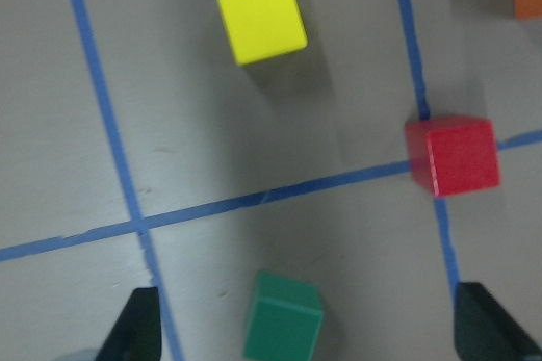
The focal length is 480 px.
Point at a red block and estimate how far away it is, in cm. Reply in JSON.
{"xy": [452, 149], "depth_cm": 33.9}
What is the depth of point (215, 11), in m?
0.370
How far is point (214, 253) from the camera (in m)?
0.393
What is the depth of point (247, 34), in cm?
32.4
